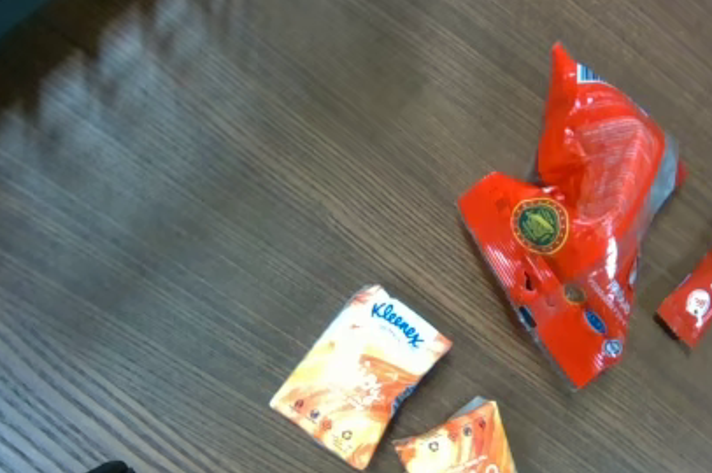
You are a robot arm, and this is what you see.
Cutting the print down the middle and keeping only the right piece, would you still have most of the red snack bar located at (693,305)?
yes
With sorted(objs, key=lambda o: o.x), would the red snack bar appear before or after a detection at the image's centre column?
after
